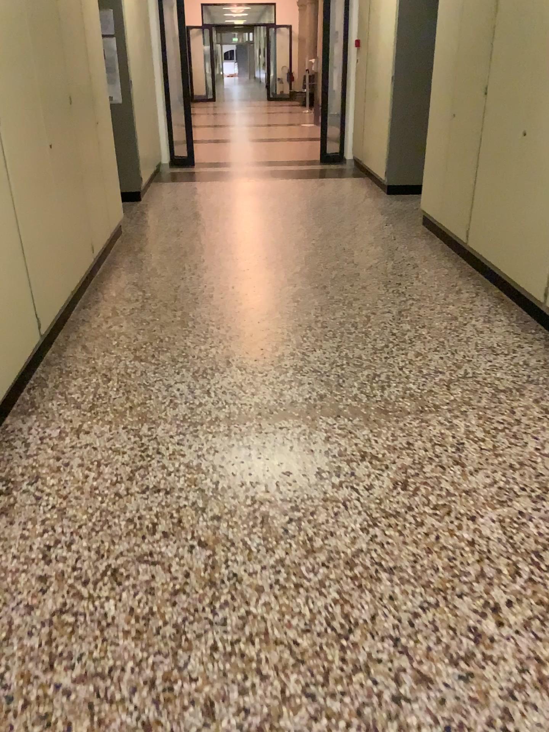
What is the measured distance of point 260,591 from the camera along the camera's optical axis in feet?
5.69

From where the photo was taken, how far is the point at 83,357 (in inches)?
122

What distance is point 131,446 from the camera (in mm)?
2391

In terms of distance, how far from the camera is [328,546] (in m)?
1.89

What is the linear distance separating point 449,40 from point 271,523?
3.81 meters

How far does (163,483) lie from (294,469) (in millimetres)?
480

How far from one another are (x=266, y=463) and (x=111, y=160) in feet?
10.7

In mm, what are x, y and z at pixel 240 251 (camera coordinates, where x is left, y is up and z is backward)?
(254, 814, -4664)

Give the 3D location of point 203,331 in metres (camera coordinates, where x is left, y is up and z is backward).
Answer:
(0.39, 0.15, -3.38)

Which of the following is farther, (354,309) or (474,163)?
(474,163)

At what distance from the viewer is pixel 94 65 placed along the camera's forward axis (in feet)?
13.7

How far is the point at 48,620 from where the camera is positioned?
5.39 ft

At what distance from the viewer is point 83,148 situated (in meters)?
3.77

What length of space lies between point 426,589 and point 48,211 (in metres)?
2.49

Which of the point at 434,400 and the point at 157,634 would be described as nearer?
the point at 157,634

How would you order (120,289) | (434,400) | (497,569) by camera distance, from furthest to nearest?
(120,289) → (434,400) → (497,569)

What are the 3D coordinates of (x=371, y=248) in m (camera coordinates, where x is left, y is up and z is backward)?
(-0.76, 0.84, -4.70)

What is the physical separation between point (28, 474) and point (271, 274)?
2.39 m

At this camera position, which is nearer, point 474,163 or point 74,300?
point 74,300

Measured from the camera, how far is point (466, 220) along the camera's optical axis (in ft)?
14.0

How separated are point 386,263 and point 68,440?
109 inches

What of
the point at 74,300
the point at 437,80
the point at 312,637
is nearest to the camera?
the point at 312,637

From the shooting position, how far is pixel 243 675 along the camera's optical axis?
150cm
